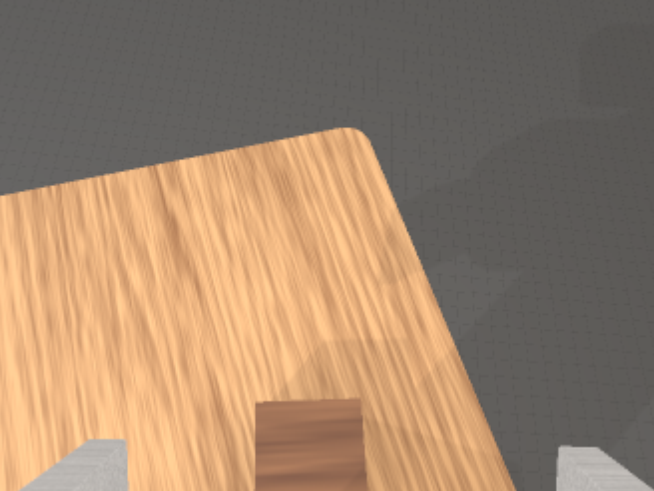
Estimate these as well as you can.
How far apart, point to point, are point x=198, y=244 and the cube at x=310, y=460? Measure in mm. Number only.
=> 133
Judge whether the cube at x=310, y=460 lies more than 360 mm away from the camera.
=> Nope
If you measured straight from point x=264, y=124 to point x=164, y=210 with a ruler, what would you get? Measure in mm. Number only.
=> 81
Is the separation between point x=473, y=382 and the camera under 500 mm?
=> Yep
